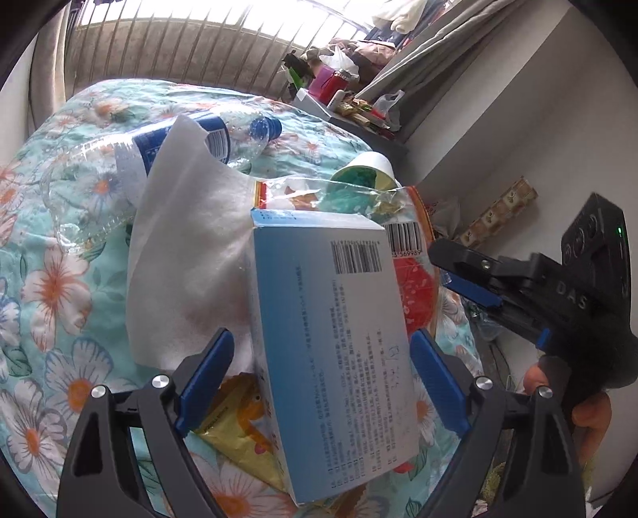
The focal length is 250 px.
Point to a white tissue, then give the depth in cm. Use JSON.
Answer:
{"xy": [188, 255], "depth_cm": 12.6}

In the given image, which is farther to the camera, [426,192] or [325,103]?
[426,192]

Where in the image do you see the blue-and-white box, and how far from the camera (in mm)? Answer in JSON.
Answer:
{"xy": [331, 351], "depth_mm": 103}

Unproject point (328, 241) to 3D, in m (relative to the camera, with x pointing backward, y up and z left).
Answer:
(-0.114, 0.013, -0.004)

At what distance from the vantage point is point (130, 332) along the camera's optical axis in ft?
0.333

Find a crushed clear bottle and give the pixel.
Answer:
(143, 147)

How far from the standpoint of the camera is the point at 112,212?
13.3 centimetres

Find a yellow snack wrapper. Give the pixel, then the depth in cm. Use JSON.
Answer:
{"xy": [235, 430], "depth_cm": 10.6}

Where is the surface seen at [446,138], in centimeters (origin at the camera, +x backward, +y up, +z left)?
(-113.1, 74.9, -73.5)

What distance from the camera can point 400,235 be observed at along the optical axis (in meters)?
0.164

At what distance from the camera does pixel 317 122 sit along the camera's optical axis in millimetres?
386

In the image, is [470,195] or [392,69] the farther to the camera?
[470,195]

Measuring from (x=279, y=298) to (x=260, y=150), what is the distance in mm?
195

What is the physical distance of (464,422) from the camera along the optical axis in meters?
0.057

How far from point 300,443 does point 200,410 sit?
4.6cm

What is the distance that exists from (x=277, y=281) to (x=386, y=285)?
5.6cm

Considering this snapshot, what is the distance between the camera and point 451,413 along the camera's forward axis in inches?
2.63

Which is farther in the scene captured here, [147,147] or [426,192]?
[426,192]

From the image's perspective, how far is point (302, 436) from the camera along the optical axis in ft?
0.290

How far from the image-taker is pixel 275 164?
252 millimetres

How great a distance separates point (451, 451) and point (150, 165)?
0.341 m
